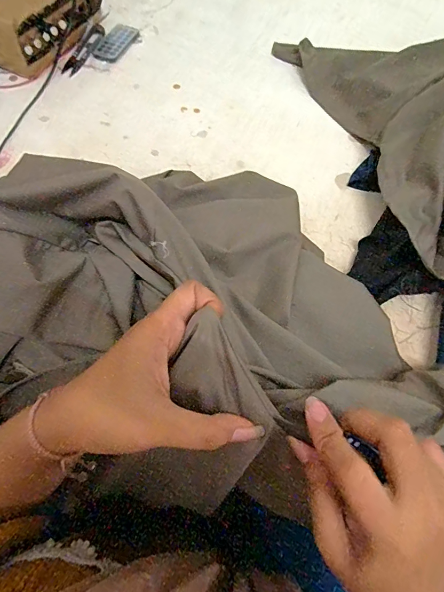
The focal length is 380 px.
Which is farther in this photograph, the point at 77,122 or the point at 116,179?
the point at 77,122

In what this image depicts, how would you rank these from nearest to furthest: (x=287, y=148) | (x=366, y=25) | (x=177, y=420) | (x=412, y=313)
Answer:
(x=177, y=420), (x=412, y=313), (x=287, y=148), (x=366, y=25)

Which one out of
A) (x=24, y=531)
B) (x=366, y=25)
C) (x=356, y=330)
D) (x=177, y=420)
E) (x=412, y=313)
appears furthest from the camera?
(x=366, y=25)

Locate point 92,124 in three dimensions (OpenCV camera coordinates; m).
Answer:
(-0.173, -0.230, 0.505)

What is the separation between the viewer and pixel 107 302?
1.132 feet

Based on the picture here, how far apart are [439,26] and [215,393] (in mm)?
753

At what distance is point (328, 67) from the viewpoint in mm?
544

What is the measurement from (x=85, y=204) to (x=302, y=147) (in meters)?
0.313

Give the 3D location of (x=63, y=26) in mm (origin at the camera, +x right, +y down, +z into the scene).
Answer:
(-229, -390, 541)

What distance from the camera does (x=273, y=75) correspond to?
562 mm

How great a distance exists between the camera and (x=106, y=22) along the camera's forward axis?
0.579m

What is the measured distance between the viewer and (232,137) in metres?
0.510

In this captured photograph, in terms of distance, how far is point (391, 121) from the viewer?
0.462 metres

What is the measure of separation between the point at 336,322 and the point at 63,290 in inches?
9.99

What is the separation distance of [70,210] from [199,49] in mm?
417

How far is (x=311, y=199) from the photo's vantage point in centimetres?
46.7

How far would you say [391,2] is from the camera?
0.655 m

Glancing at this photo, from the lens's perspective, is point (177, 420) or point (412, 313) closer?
point (177, 420)

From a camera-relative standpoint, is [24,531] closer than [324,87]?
Yes

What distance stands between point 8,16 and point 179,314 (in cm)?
51.3

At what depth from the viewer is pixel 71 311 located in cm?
33.8

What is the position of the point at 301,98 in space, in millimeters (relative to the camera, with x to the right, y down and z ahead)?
(116, -286, 544)

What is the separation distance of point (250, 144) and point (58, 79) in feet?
0.950
